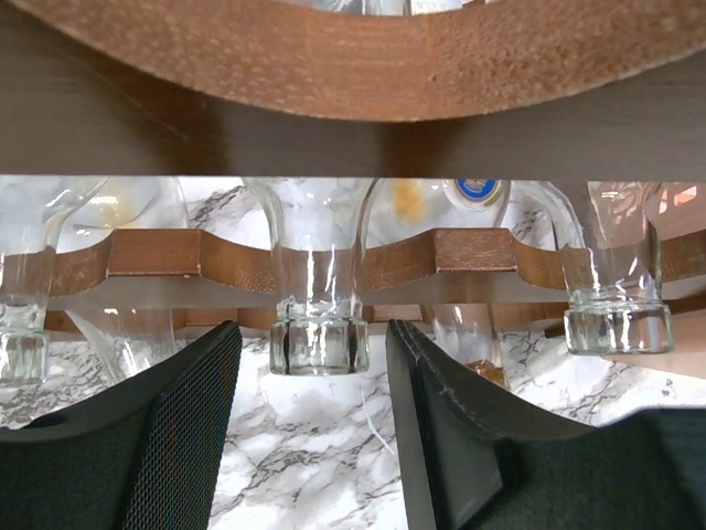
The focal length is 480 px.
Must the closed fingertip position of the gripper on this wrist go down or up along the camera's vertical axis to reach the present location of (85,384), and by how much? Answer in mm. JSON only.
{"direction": "down", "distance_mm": 47}

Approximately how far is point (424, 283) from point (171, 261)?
77mm

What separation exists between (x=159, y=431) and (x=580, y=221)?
0.450 ft

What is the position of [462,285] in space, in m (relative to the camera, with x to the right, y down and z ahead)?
(0.036, 0.007, 0.157)

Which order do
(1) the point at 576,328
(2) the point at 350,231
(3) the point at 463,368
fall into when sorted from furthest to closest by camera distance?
(1) the point at 576,328 → (2) the point at 350,231 → (3) the point at 463,368

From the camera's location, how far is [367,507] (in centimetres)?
26.6

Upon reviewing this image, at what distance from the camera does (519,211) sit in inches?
12.61

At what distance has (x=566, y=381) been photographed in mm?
299

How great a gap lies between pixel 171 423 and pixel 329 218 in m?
0.067

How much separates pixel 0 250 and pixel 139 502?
0.319 feet

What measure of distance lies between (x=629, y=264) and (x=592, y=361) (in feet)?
0.578

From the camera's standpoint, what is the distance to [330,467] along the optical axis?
0.268 meters

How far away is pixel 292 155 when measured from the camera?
6.1 centimetres

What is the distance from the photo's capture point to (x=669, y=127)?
0.059 m

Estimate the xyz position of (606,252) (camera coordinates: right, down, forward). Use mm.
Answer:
(80, -4, 153)

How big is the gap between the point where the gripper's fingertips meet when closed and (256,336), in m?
0.136

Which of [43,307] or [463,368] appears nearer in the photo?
[463,368]

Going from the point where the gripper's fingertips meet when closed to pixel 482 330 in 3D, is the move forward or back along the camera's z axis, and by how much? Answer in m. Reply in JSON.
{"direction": "forward", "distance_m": 0.093}

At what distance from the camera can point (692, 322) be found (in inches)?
9.21

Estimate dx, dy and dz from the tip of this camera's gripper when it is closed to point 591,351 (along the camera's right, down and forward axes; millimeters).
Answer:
(89, 7, 6)

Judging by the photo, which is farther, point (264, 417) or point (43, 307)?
point (264, 417)

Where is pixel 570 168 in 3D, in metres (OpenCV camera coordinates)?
(0.030, -0.013, 0.068)

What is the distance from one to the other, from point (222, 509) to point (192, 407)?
0.636ft

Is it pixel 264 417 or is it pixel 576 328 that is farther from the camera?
pixel 264 417

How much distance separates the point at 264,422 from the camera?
269mm

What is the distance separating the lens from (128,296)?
149 mm

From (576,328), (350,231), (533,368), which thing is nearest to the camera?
(350,231)
